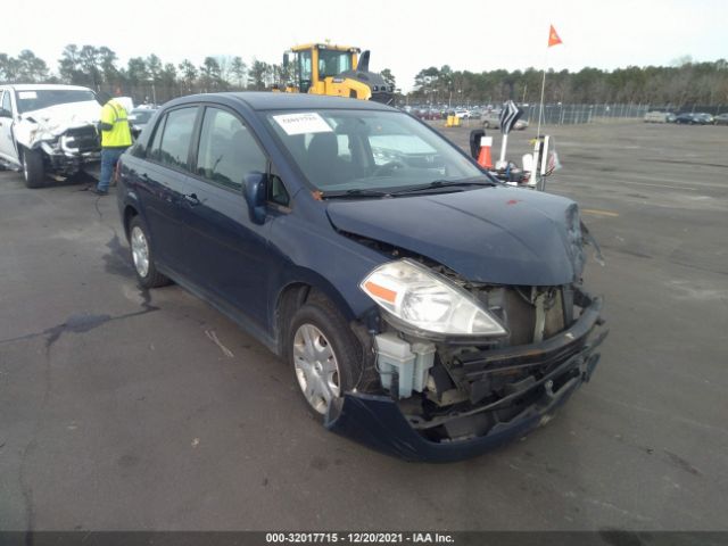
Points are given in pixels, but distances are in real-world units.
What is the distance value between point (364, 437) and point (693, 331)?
337 centimetres

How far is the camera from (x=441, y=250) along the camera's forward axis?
238 cm

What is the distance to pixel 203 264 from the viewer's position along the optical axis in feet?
12.9

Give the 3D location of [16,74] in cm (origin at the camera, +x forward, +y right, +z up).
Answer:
(7694, -5122, 2925)

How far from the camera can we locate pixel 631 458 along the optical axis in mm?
2785

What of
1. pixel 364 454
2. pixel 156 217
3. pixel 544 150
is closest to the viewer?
pixel 364 454

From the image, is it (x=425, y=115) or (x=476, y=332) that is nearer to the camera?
(x=476, y=332)

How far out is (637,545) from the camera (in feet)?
7.34

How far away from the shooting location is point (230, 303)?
3695 mm

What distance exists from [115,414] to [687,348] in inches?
163

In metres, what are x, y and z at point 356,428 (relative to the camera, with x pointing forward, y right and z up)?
(2.44, -0.03, -0.72)

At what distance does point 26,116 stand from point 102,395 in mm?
9920

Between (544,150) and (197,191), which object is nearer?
(197,191)

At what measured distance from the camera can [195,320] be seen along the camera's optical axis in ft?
14.9

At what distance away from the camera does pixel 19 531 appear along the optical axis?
2.28 metres

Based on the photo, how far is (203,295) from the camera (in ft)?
13.3

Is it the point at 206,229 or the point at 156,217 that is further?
the point at 156,217

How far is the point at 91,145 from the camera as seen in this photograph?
10836 millimetres

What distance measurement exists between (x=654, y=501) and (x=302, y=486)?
1.69 m

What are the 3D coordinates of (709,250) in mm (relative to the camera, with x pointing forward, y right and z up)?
(6762, 4472, 287)

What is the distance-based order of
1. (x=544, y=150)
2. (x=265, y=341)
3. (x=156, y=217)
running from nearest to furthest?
(x=265, y=341) → (x=156, y=217) → (x=544, y=150)

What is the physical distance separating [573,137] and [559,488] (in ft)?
116

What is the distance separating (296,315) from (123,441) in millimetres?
1180
